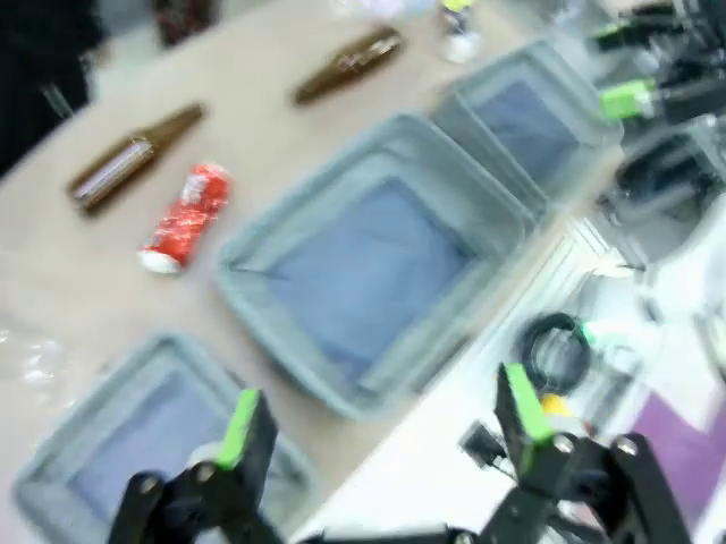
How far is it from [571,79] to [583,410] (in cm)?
61.0

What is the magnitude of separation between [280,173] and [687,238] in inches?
97.40

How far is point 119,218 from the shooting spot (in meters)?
0.426

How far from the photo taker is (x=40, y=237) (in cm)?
39.1

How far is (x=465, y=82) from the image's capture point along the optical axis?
0.498 m

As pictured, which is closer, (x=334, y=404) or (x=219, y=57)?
(x=334, y=404)

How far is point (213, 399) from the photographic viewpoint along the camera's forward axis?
0.409 metres

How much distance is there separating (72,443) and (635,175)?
218.6 cm

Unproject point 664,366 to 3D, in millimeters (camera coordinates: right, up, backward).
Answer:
(645, -190, -702)

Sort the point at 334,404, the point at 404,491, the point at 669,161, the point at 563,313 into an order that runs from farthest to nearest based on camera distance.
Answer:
1. the point at 669,161
2. the point at 563,313
3. the point at 404,491
4. the point at 334,404

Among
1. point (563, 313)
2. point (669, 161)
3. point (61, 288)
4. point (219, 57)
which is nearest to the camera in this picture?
point (61, 288)

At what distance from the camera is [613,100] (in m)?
0.238

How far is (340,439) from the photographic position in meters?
0.445

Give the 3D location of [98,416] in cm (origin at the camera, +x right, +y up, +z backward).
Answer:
(-28.6, -14.9, -36.1)

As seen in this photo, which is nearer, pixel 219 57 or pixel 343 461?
pixel 343 461

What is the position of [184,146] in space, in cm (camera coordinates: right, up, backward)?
(-22.5, 16.5, -46.5)

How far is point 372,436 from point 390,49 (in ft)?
1.708

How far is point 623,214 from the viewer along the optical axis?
5.579 ft

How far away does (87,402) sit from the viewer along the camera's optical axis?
32.1 cm

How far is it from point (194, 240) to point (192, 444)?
0.223 metres

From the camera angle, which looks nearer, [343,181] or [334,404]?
[334,404]

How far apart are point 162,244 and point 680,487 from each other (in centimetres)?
99.3

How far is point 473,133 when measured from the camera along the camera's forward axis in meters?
0.495
